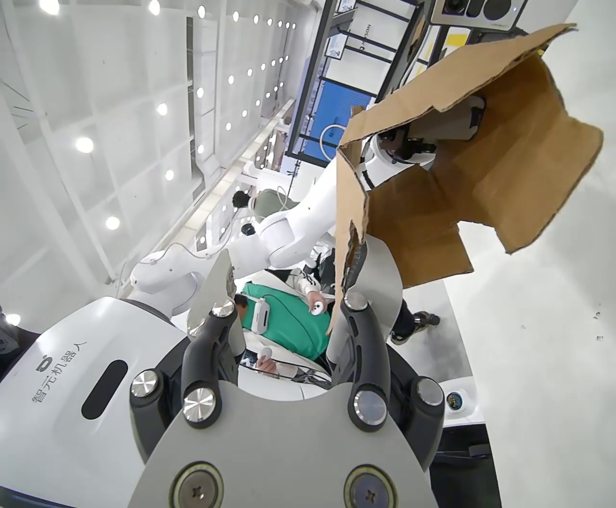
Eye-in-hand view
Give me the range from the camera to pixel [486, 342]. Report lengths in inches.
Approx. 11.4 inches
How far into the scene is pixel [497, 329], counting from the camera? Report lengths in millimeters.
Approx. 280 millimeters
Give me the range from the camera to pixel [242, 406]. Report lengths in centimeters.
Approx. 6.1 centimeters
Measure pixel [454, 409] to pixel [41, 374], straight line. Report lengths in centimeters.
Approx. 89.4 centimeters
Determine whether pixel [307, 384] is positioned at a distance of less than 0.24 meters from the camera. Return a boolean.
False
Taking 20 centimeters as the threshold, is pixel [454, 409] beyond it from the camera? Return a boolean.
True
